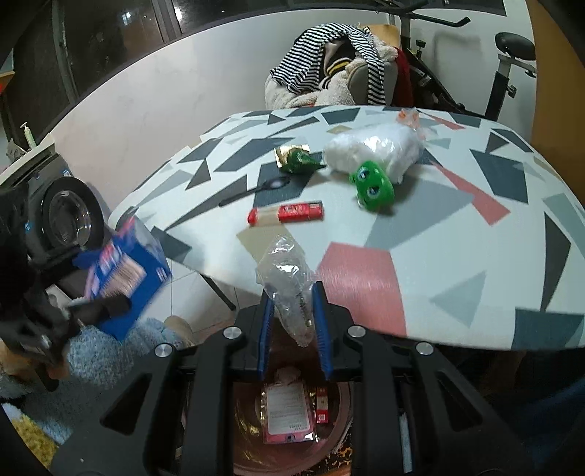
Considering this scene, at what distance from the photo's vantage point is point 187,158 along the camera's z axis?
50.8 centimetres

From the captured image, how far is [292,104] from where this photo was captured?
0.861 meters

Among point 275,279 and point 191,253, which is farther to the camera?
point 191,253

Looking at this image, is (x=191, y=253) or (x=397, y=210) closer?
(x=397, y=210)

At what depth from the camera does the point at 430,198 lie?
213mm

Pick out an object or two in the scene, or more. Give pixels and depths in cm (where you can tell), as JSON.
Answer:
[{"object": "green-gold wrapper", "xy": [296, 159], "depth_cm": 28.6}, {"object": "small orange wrapper", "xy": [409, 119], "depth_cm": 31.9}, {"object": "washing machine", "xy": [65, 216]}, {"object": "red-capped tube", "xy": [285, 213], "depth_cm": 23.6}, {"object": "crumpled clear plastic wrapper", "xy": [285, 271]}, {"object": "green toy", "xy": [372, 185], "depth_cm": 20.6}]

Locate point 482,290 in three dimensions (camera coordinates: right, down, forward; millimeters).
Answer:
(152, 44, 128)

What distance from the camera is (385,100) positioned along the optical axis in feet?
2.375

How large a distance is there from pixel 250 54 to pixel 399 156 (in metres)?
1.161

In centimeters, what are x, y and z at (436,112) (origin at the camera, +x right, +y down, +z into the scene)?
(37.1, -31.5, 42.8)

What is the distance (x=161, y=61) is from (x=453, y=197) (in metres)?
1.313

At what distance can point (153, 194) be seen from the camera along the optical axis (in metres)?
0.406

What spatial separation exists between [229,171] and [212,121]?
0.918 metres

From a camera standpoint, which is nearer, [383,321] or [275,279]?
[275,279]

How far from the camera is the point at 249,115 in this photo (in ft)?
2.210

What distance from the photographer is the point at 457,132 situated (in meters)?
0.325

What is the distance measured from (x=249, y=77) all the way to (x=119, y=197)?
3.445 feet

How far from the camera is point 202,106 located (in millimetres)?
992
